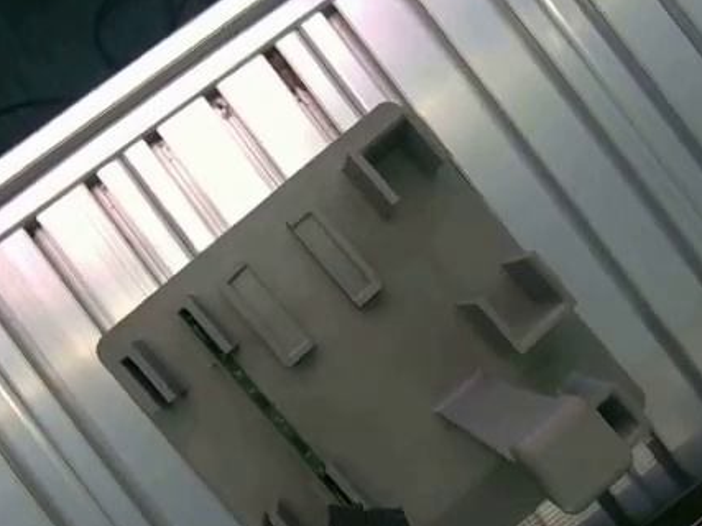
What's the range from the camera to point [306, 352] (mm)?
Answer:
328 mm
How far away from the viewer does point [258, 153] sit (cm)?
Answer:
35.5 cm
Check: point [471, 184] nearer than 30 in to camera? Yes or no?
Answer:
yes
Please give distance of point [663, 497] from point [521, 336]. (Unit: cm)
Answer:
13.3 cm
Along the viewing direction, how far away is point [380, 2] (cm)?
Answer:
36.1 cm
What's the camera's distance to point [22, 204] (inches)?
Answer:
13.3 in
